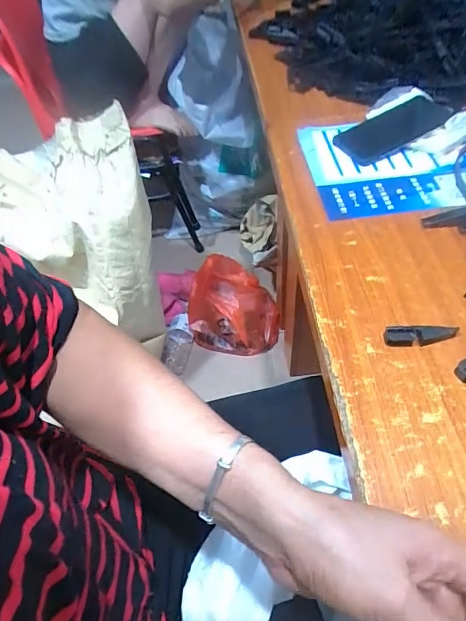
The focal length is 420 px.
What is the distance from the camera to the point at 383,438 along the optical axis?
344mm

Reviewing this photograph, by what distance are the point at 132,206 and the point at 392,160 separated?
16.79 inches

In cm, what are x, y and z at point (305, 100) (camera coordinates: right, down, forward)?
(12.7, -36.9, 73.8)

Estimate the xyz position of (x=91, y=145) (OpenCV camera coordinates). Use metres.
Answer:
(-0.246, -0.286, 0.730)

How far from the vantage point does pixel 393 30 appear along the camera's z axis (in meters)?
0.735

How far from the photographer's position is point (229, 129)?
0.943 meters

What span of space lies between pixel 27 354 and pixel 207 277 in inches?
31.56

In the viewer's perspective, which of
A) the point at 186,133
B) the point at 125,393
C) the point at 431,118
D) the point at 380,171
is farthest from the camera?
the point at 186,133

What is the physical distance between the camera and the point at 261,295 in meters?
1.119

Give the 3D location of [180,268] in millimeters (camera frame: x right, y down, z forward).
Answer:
(-167, -134, 1346)

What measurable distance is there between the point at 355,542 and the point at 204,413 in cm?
11.3

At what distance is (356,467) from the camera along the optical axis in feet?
1.093

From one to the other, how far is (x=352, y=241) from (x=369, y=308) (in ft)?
0.329

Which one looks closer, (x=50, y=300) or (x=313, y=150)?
(x=50, y=300)

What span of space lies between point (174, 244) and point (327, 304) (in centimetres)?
99.4

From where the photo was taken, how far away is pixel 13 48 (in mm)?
921

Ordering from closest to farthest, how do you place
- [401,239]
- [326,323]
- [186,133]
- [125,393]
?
[125,393] < [326,323] < [401,239] < [186,133]

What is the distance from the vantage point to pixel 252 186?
3.703 feet

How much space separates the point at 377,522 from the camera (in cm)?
22.9

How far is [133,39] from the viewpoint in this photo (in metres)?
1.021

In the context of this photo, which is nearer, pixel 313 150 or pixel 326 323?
pixel 326 323

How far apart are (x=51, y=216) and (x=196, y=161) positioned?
43.8cm

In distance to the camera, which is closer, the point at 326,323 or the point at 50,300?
the point at 50,300
